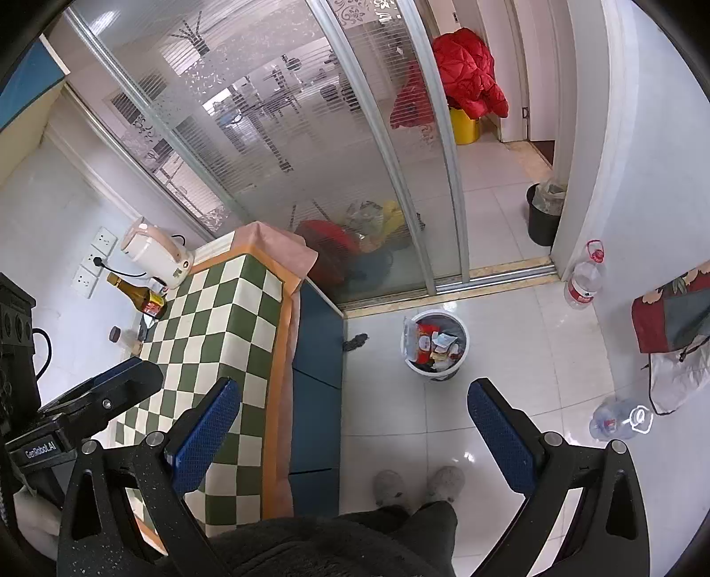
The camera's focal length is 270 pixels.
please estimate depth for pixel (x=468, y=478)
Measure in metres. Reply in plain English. Pixel (x=468, y=478) sits about 0.867 metres away.
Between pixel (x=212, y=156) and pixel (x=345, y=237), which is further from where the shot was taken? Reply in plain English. Pixel (x=345, y=237) sits farther back.
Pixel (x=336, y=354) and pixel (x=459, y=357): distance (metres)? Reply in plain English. I'd say 0.506 metres.
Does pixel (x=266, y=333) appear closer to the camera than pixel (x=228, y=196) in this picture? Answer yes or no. Yes
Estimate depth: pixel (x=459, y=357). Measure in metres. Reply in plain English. The depth is 0.904 metres.
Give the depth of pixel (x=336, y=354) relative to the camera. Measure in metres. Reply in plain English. That's 1.145 metres.
